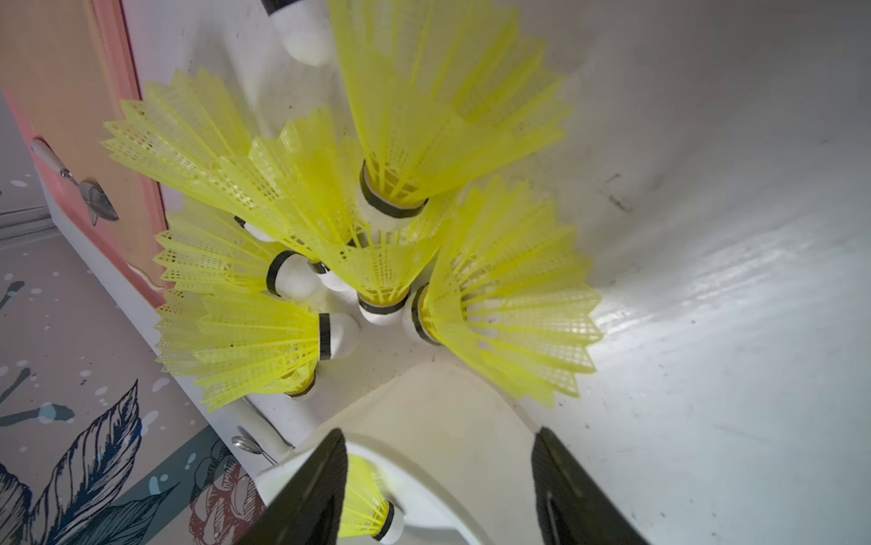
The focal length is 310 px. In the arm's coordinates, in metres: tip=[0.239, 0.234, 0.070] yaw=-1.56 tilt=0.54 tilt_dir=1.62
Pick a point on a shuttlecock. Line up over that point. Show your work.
Shuttlecock: pixel (506, 303)
Going straight down, the gripper lands at: (504, 330)
Gap right in the picture: about 0.002 m
Gap up in the picture: about 0.022 m
Picture right, in the arm's axes = (cos(yaw), sin(yaw)) = (cos(-1.56), sin(-1.56)) = (0.011, -1.000)
Picture up, in the arm's axes = (-sin(yaw), cos(yaw)) = (1.000, 0.011)
Move = gap right * picture right + gap up * picture up = 0.002 * (0.011, -1.000) + 0.022 * (1.000, 0.011) = (0.022, -0.002) m
Goal = tip + move = (0.239, 0.234) + (0.022, -0.002) = (0.261, 0.232) m
Length of the move = sqrt(0.022^2 + (-0.002)^2) = 0.022 m
Lined up before moving (within 0.02 m)? 0.022 >= 0.02, so no
